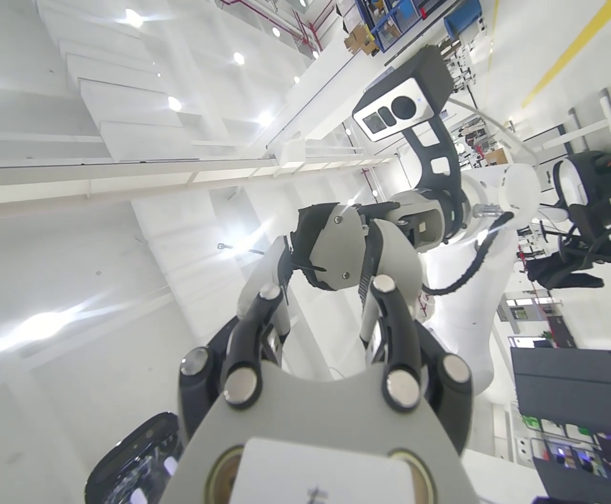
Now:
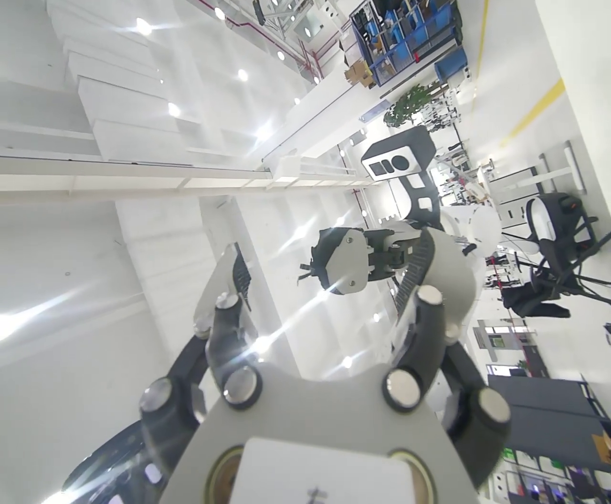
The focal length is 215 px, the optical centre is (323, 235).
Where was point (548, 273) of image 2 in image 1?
[579, 241]
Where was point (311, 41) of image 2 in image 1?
[306, 11]
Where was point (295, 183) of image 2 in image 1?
[302, 168]
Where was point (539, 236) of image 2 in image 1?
[568, 202]
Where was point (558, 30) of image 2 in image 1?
out of view
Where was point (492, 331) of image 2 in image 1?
[514, 303]
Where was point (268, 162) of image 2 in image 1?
[272, 149]
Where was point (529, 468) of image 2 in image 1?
[554, 435]
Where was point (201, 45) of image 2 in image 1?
[193, 30]
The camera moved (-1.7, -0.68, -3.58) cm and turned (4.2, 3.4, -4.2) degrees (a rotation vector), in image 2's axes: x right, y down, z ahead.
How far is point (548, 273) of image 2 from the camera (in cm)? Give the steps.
Match in image 1: (579, 241)
Lens distortion: small
Without the rotation = (579, 241) rotated by (-4.2, -3.4, 4.2) degrees = (550, 273)
Disparity in x = 550 - 548 = 2 px, too small to triangulate
Depth by eye ≈ 188.1 cm
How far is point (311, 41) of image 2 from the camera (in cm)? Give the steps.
Match in image 1: (306, 11)
Lens distortion: small
Without the rotation = (306, 11) rotated by (-4.2, -3.4, 4.2) degrees = (310, 40)
Disparity in x = 310 - 311 = -1 px, too small to triangulate
Depth by eye ≈ 616.2 cm
